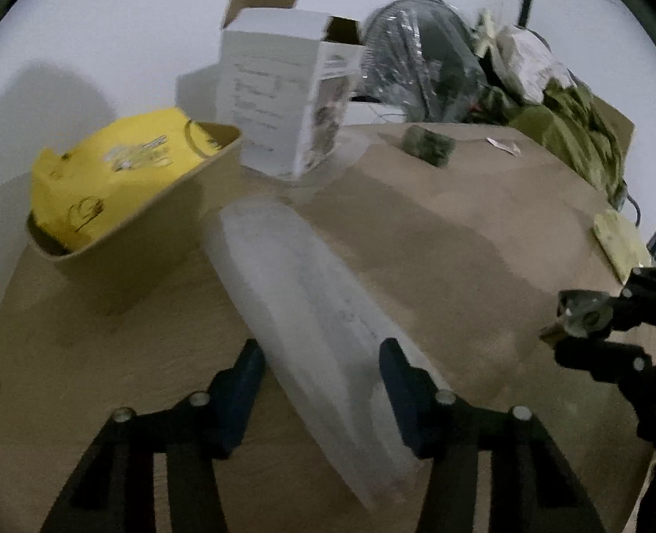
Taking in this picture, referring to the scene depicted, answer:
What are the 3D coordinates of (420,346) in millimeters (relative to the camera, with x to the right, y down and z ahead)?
(51, 43, 140)

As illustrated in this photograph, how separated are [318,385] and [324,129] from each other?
0.708 feet

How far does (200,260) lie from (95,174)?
3.50 inches

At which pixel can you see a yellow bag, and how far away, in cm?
[114,172], 11.1 cm

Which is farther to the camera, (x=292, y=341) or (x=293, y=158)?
(x=293, y=158)

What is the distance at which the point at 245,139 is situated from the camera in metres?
0.214

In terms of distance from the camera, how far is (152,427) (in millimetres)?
57

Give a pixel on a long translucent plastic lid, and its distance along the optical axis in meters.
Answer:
[306, 310], 0.141 meters

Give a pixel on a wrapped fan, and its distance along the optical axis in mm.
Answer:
[420, 61], 501 mm

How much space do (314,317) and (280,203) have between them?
105 mm

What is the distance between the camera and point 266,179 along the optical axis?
0.228 meters

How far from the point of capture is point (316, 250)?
17.0cm

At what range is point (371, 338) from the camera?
0.133 metres

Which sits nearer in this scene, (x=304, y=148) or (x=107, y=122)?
(x=304, y=148)

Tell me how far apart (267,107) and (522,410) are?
0.238 meters

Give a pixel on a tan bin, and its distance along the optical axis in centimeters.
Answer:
(146, 239), 12.1 centimeters

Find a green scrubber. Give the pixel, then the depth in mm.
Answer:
(427, 146), 294 mm

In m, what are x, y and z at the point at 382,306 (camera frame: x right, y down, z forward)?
(0.031, 0.023, 0.155)

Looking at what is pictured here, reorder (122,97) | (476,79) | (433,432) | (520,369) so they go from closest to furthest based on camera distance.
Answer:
1. (433,432)
2. (520,369)
3. (122,97)
4. (476,79)

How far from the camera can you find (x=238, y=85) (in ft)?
0.589

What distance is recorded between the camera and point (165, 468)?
0.262 ft

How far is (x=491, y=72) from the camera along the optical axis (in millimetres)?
590

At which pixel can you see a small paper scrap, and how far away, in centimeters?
(502, 146), 41.3 centimeters
